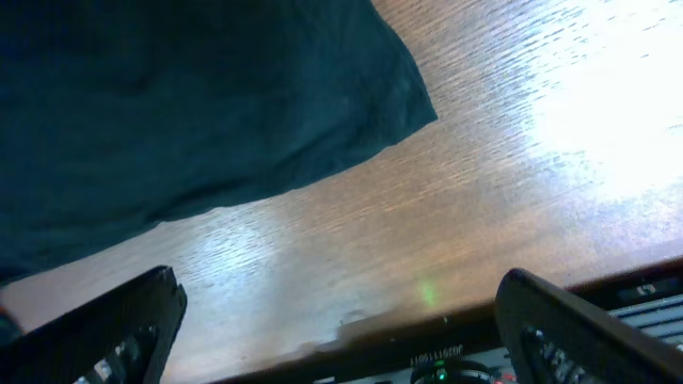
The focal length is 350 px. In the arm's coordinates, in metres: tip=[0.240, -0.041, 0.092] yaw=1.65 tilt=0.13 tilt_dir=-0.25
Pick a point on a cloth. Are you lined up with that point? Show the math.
Cloth: pixel (188, 106)
Where the gripper would land: (348, 149)
Gap right in the image ≈ -0.081 m
Gap up in the image ≈ 0.024 m
Image right, in the arm's axes = (cos(yaw), sin(yaw)) = (cos(1.65), sin(1.65)) = (-0.079, 0.997)
Image up, in the arm's axes = (-sin(yaw), cos(yaw)) = (-0.997, -0.079)
Move = gap right × image right + gap up × image up = -0.081 × (-0.079, 0.997) + 0.024 × (-0.997, -0.079) = (-0.018, -0.083) m
Target = tip + move = (0.240, -0.041) + (-0.018, -0.083) = (0.222, -0.124) m
Distance to move = √((-0.018)² + (-0.083)²) = 0.085 m
Lined up (within 0.02 m)? 0.085 ≥ 0.02, so no
